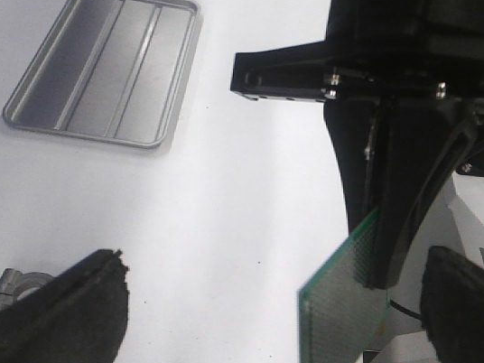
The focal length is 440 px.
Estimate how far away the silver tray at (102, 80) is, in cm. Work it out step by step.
Real size ≈ 14.8 cm
Opposite edges: (38, 51), (183, 79)
Apparent size = √((183 - 38)² + (79 - 51)²) = 148 px
Depth = focal length × real size / apparent size = 440 × 14.8 / 148 = 44.0 cm
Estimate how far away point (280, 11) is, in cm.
57.9
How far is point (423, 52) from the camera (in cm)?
14.7
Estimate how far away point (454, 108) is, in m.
0.146
